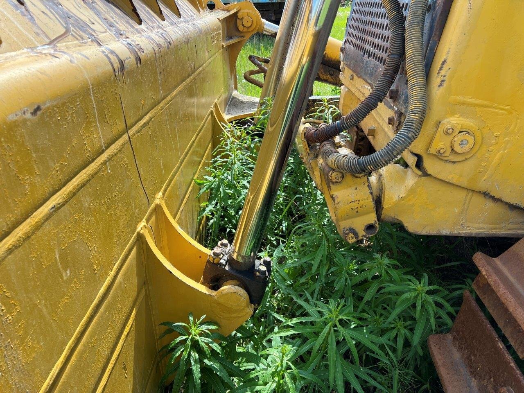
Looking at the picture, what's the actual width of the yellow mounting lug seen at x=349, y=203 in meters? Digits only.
0.16
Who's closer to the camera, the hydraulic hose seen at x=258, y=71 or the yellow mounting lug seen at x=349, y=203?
yellow mounting lug
